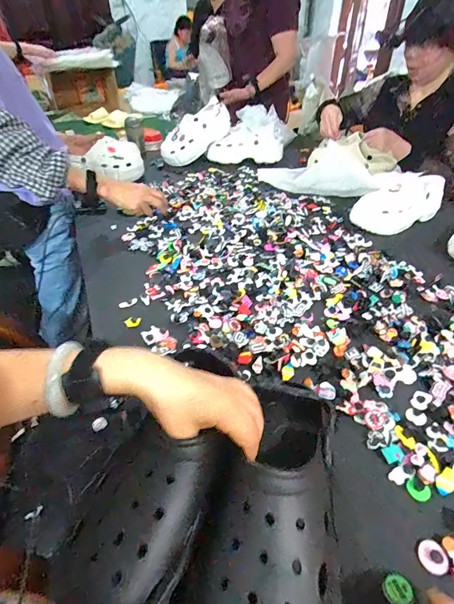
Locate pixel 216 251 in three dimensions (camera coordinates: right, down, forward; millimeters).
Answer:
(-22, -112, 742)

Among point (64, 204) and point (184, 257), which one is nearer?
point (184, 257)

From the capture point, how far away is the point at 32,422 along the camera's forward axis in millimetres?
336

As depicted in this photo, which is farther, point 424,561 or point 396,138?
point 396,138

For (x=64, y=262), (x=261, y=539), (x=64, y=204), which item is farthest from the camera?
(x=64, y=262)

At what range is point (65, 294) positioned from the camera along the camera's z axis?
3.327ft

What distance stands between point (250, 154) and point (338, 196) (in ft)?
1.27

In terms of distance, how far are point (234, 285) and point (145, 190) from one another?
1.250ft

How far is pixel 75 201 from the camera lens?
32.23 inches

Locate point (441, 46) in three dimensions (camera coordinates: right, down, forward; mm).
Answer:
(645, -768, 1009)

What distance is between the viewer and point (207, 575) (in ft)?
0.86

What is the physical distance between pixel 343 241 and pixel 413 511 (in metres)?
0.55

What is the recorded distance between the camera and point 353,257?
70.6 centimetres

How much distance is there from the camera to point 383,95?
1.21 m

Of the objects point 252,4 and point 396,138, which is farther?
point 252,4

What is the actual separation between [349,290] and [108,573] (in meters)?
0.54

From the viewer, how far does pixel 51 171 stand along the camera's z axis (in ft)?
2.34

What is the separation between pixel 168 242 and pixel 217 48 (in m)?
1.27

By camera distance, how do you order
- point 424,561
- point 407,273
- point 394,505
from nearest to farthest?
point 424,561 → point 394,505 → point 407,273

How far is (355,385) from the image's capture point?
48.1 cm

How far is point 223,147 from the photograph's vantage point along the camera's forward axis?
1.17 metres

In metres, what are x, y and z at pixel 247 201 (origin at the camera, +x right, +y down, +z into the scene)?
(0.056, -0.278, 0.935)

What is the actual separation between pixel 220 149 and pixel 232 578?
1.18m
